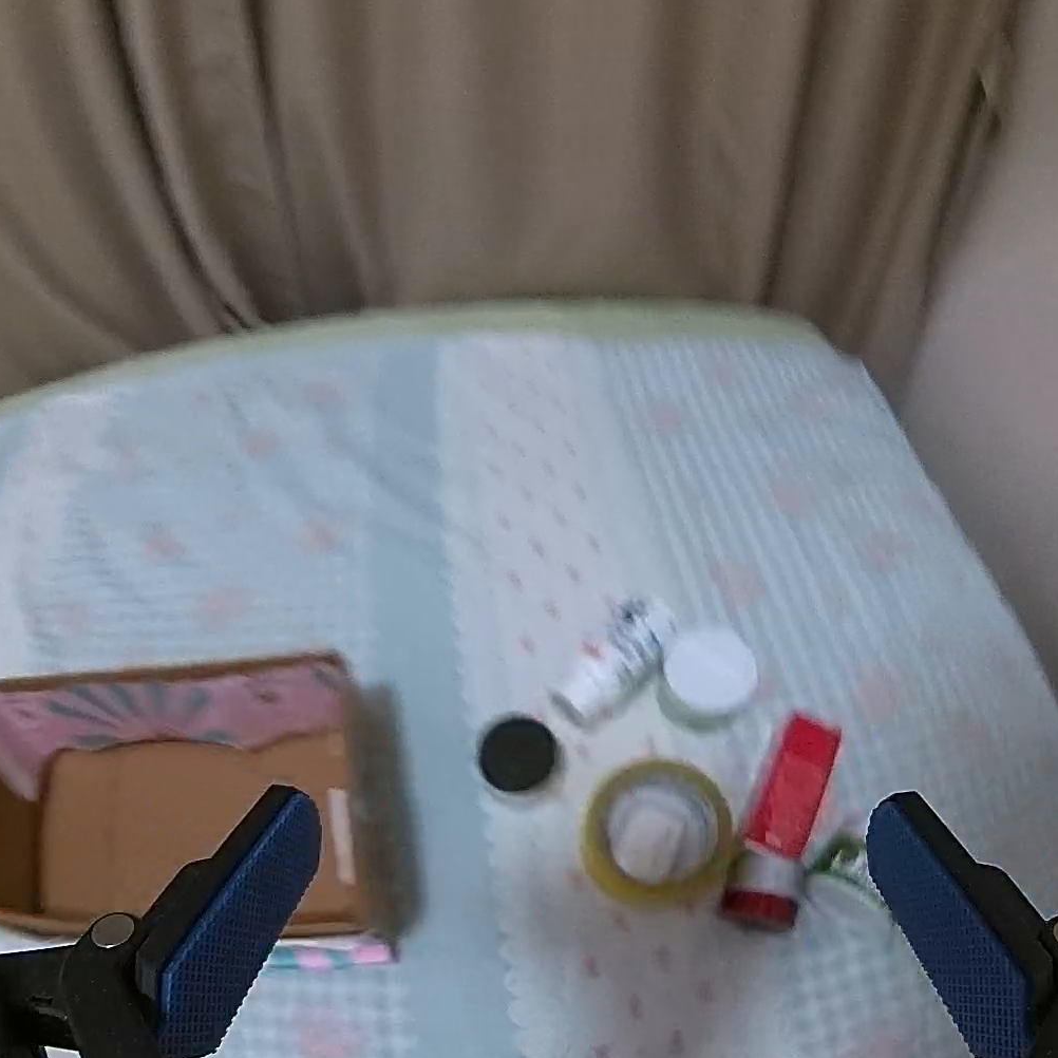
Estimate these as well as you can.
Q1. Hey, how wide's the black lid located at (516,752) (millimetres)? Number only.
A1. 55

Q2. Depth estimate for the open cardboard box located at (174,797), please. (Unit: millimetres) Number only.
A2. 394

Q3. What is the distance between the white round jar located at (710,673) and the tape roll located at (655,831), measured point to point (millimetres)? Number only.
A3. 120

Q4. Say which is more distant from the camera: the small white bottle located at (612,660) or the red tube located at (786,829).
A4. small white bottle

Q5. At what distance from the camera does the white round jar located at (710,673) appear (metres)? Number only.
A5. 0.465

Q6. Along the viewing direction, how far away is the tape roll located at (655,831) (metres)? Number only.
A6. 0.429

